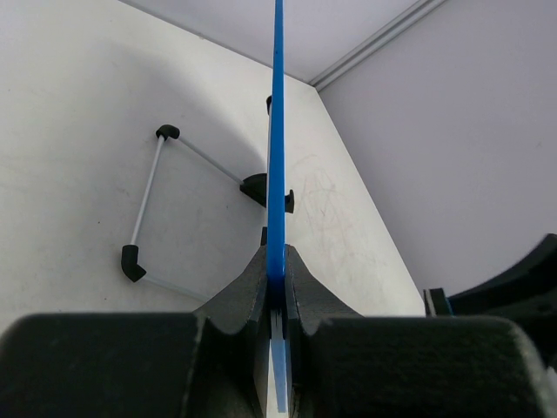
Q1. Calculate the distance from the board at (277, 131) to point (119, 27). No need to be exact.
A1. Roughly 30 cm.

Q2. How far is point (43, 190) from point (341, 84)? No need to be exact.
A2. Roughly 76 cm.

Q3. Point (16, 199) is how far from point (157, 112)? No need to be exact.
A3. Straight line: 16 cm.

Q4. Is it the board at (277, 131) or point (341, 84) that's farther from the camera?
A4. Probably point (341, 84).

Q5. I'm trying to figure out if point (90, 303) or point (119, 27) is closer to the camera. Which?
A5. Should be point (90, 303).

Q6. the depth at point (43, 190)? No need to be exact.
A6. I'd say 21 cm.

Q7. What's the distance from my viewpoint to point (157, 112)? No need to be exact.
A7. 33 cm.

